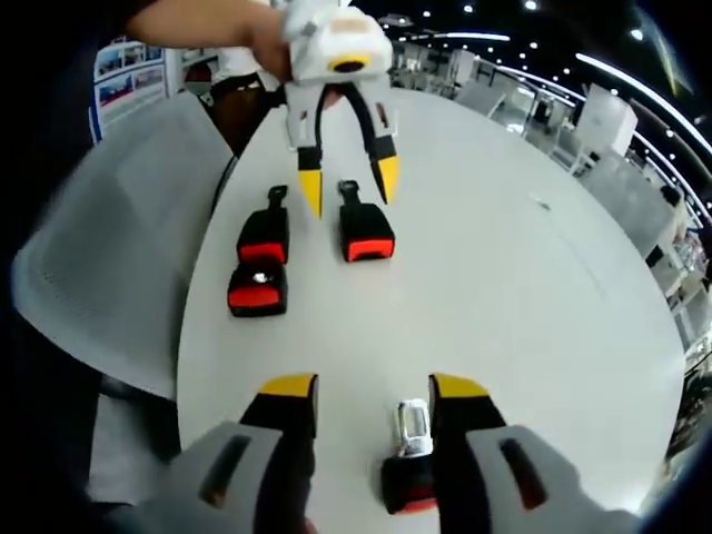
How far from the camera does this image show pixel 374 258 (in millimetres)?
240

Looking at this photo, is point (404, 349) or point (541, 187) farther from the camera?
point (541, 187)

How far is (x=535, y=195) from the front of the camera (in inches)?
15.74

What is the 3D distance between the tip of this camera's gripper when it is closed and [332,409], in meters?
0.053

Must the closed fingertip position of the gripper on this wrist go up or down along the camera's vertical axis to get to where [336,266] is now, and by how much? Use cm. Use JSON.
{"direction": "up", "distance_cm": 6.6}

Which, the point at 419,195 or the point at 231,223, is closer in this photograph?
the point at 231,223

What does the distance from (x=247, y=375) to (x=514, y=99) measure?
20.663 feet

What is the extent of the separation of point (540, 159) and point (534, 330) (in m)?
0.820

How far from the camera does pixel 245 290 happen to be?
173mm

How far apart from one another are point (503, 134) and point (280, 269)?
1.080 m

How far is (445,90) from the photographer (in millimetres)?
3820

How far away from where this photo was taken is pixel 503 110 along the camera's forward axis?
369.3 cm

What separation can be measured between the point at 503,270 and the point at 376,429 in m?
0.222

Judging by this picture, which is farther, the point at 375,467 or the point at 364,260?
the point at 364,260

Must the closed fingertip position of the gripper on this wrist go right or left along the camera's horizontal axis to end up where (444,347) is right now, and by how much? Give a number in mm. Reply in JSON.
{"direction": "right", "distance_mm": 66}

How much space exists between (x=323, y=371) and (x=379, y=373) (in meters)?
0.044

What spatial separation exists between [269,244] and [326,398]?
14.4 cm

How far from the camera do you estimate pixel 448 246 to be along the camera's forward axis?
10.37 inches

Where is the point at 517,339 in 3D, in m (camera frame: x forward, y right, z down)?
(0.190, 0.155, 0.069)

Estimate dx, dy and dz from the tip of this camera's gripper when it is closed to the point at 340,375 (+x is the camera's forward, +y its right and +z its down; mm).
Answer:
(41, -21, 18)

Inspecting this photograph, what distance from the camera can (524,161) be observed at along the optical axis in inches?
21.61

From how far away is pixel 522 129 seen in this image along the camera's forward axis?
136.81 inches

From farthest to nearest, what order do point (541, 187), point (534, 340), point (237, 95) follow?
point (237, 95) → point (541, 187) → point (534, 340)

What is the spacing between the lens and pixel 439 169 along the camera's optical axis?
0.399 m

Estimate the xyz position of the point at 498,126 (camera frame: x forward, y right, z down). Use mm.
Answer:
(893, 706, -750)

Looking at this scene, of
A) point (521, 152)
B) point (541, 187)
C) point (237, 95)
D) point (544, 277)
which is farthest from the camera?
point (237, 95)

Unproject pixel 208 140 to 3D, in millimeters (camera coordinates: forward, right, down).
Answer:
(305, -276, -233)
